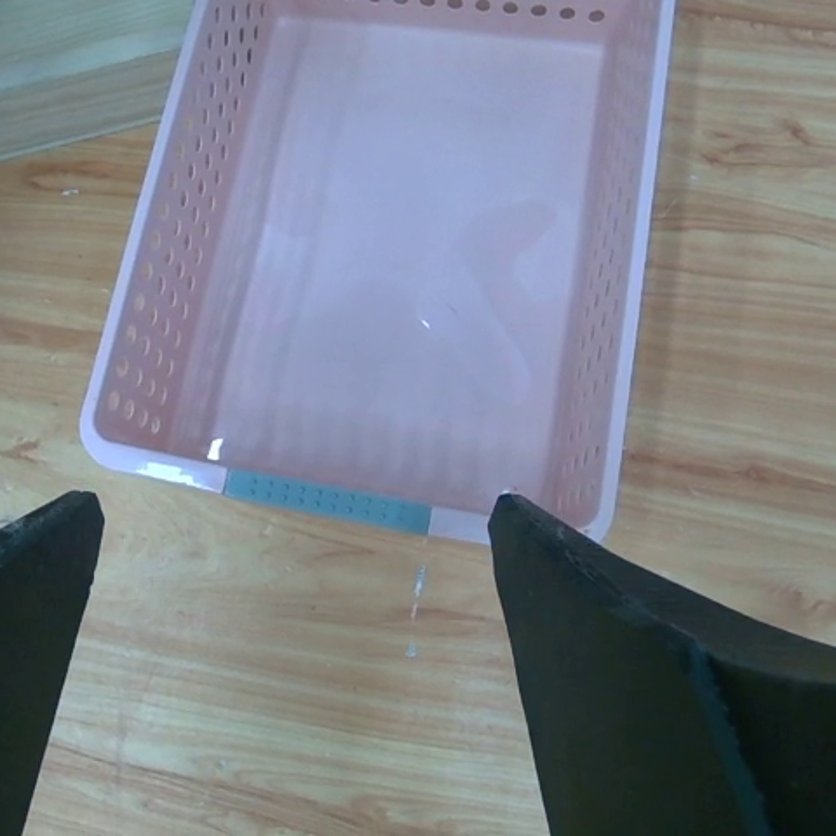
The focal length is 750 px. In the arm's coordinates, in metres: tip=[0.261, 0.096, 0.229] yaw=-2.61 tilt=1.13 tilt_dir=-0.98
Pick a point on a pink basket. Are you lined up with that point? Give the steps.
Pink basket: pixel (364, 366)
Where the gripper would land if lowered straight down: (365, 572)
Offset right in the picture ≈ 0.001 m
Offset up in the picture ≈ 0.102 m
Picture right, in the arm's axes = (cos(yaw), sin(yaw)) = (cos(-2.61), sin(-2.61)) = (-0.862, -0.507)
Picture up, in the arm's axes = (-sin(yaw), cos(yaw)) = (0.507, -0.862)
Move = offset right × picture right + offset up × picture up = 0.001 × (-0.862, -0.507) + 0.102 × (0.507, -0.862) = (0.051, -0.088) m
Goal = tip + move = (0.261, 0.096) + (0.051, -0.088) = (0.312, 0.008) m
Distance to move = √(0.051² + (-0.088)²) = 0.102 m
Lined up (within 0.02 m)? 0.102 ≥ 0.02, so no
